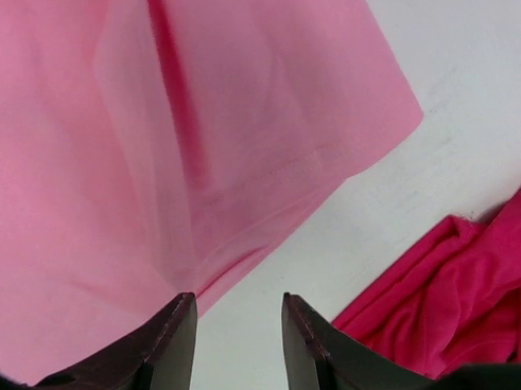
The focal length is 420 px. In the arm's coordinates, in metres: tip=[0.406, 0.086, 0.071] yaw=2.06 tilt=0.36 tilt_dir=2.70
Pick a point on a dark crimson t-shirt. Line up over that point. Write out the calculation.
Dark crimson t-shirt: pixel (474, 297)
Going straight down, the gripper lands at: (199, 209)
Offset right in the picture ≈ 0.174 m
Offset up in the picture ≈ -0.089 m
Picture right, in the arm's axes = (cos(yaw), sin(yaw)) = (cos(2.06), sin(2.06)) = (-0.470, 0.883)
Picture up, in the arm's axes = (-sin(yaw), cos(yaw)) = (-0.883, -0.470)
Move = offset right * picture right + offset up * picture up = 0.174 * (-0.470, 0.883) + (-0.089) * (-0.883, -0.470) = (-0.003, 0.195) m
Target = tip + move = (0.406, 0.086) + (-0.003, 0.195) = (0.403, 0.281) m
Distance to move = sqrt((-0.003)^2 + 0.195^2) = 0.195 m
Lined up already (within 0.02 m)? 0.195 >= 0.02, so no
